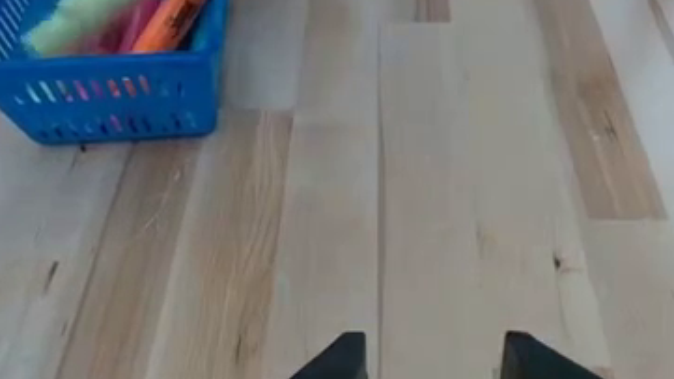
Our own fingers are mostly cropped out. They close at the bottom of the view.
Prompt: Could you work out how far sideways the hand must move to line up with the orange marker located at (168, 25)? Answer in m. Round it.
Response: It's 0.12 m to the left.

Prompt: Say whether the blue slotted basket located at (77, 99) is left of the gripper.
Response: Yes.

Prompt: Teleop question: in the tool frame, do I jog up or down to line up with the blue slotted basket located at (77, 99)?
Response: The gripper should go up.

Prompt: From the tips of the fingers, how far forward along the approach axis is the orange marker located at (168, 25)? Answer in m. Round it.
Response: Around 0.22 m forward.

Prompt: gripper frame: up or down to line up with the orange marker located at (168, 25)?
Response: It's up.

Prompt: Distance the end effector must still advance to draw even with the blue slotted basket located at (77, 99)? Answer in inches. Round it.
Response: Close to 7 in.

